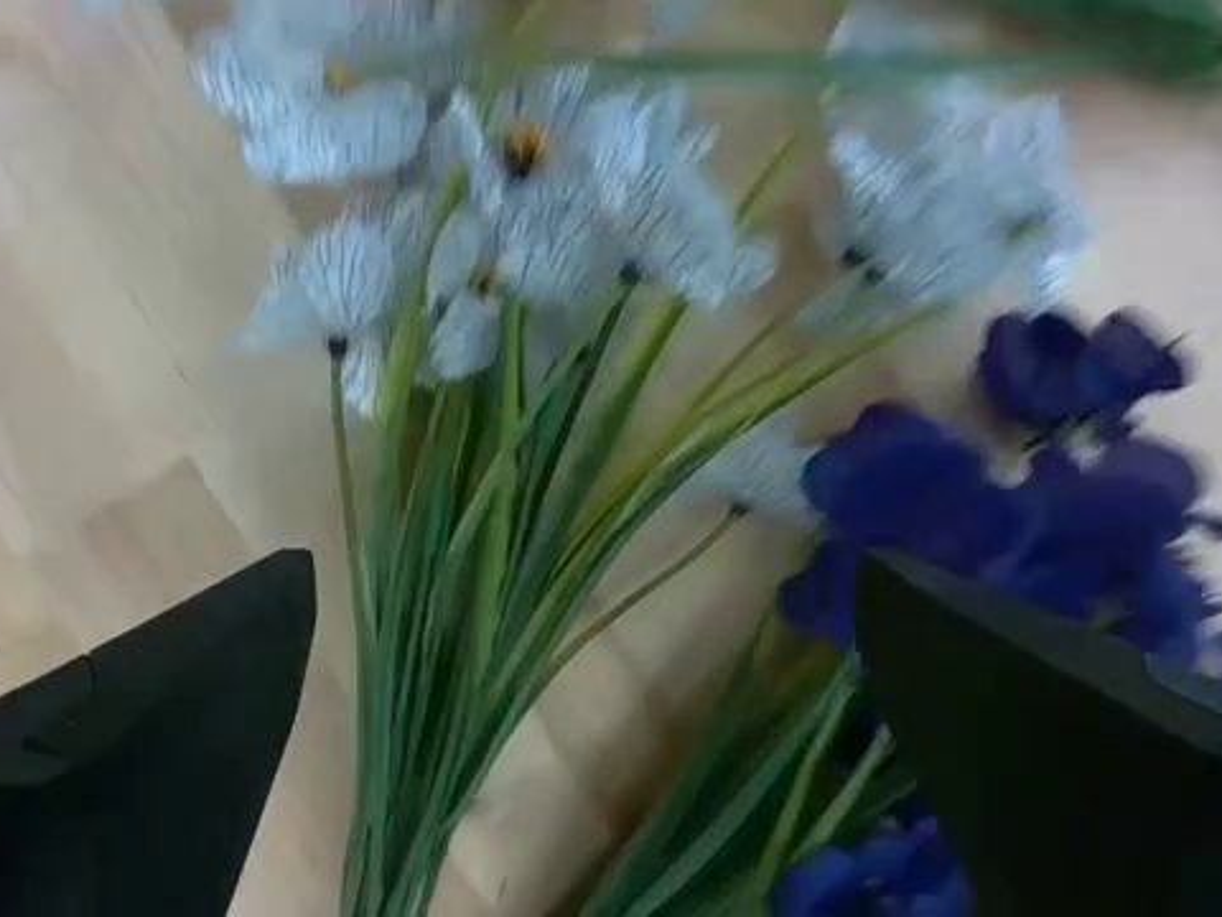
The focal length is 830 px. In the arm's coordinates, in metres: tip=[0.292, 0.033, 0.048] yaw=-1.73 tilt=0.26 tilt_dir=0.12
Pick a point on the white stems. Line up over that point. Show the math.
White stems: pixel (479, 485)
Spot straight below the gripper: (599, 526)
Error right in the image: about -0.022 m
Error up in the image: about 0.009 m
Image right, in the arm's axes = (cos(yaw), sin(yaw)) = (cos(-1.73), sin(-1.73)) = (-0.159, -0.987)
Image up, in the arm's axes = (-sin(yaw), cos(yaw)) = (0.987, -0.159)
Move = error right * image right + error up * image up = -0.022 * (-0.159, -0.987) + 0.009 * (0.987, -0.159) = (0.012, 0.020) m
Goal = tip + move = (0.292, 0.033) + (0.012, 0.020) = (0.304, 0.053) m
Distance to move = sqrt(0.012^2 + 0.020^2) = 0.023 m
Lined up before moving (within 0.02 m)? 0.023 >= 0.02, so no
